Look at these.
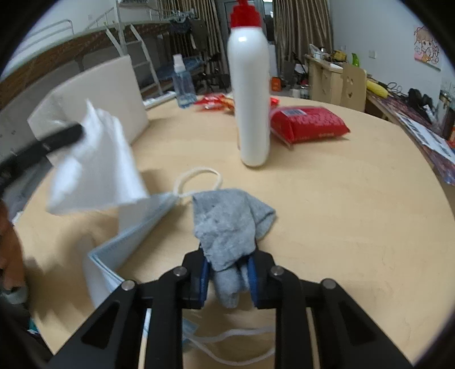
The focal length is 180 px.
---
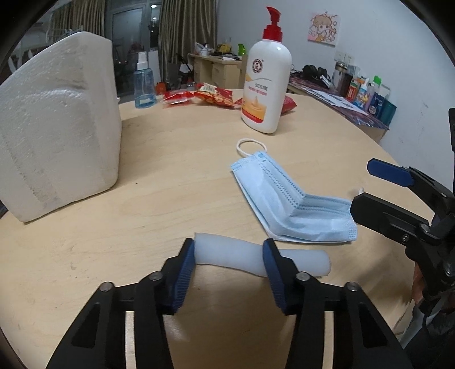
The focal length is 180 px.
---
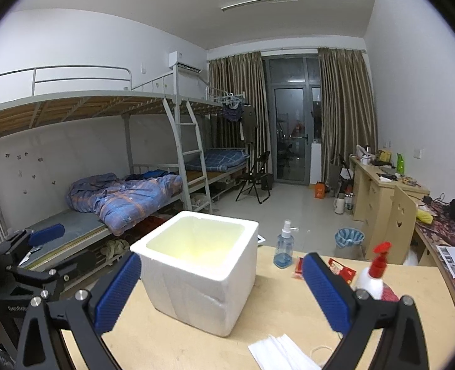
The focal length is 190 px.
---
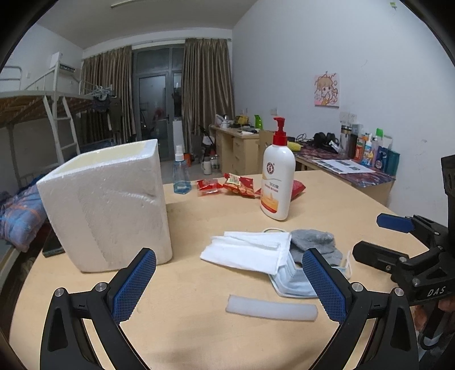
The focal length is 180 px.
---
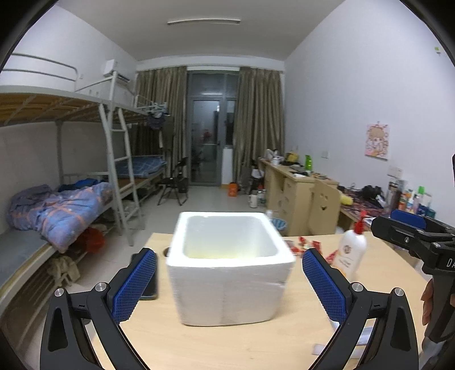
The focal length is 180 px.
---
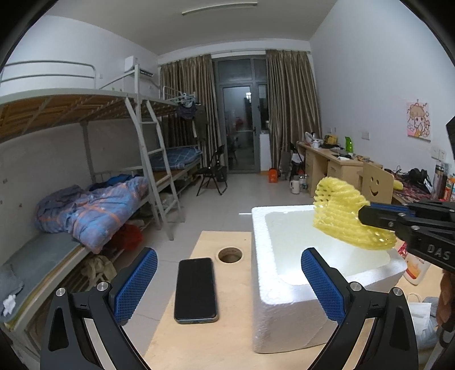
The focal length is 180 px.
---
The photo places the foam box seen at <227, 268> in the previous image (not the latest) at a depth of 21.0 centimeters.
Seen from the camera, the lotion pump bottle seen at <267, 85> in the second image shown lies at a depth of 19.7 centimeters.
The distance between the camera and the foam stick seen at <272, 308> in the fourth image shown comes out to 16.8 centimeters.
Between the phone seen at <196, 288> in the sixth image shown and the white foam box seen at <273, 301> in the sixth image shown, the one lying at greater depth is the phone.
